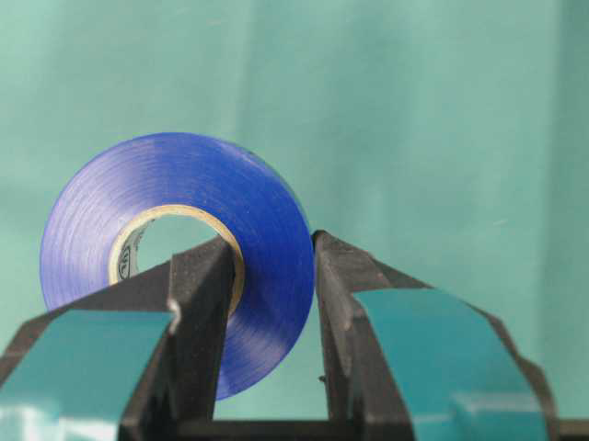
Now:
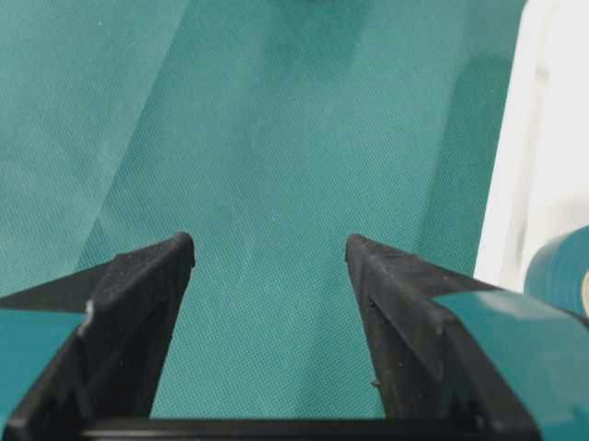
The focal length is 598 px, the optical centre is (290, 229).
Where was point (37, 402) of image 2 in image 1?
on the gripper
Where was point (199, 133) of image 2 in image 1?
[301, 92]
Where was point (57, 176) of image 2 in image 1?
hidden
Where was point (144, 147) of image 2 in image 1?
[253, 120]
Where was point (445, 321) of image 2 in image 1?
on the gripper
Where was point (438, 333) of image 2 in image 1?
on the gripper
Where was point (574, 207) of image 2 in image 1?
out of view
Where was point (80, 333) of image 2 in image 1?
on the gripper
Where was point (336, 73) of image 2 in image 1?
out of view
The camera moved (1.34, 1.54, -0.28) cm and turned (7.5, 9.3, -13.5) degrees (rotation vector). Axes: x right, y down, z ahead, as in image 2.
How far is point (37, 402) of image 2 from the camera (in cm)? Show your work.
In image 1: it moves with the camera, so can't triangulate
Estimated depth ≈ 7.8 cm
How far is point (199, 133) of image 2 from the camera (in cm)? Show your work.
In image 1: (301, 92)
Lens distortion: small
With the camera's turn undone = (301, 92) rotated by (-7.5, -9.3, 13.5) degrees = (227, 166)
Shift in y = 166 − 133 = 33 px
Pixels from centre = 166 − 229 = -63 px
Depth = (focal length × move down − pixels from centre × move ahead) / shift = (598 × 1.54 − (-63) × (-0.28)) / 33 = (920.92 − 17.64) / 33 = 903.28 / 33 = 27.4 cm
